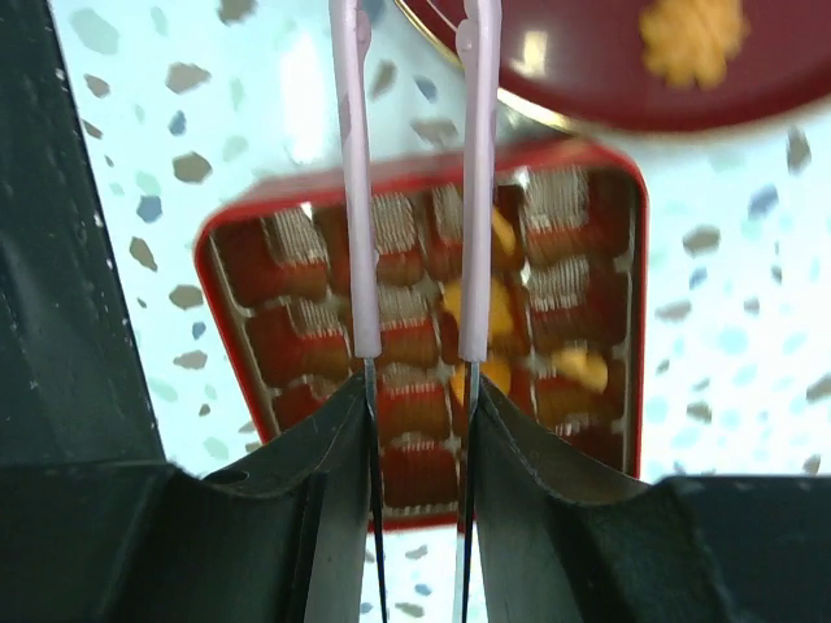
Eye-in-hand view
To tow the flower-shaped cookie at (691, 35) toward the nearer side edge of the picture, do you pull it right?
Yes

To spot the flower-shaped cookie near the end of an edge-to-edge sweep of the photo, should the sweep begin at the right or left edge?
Left

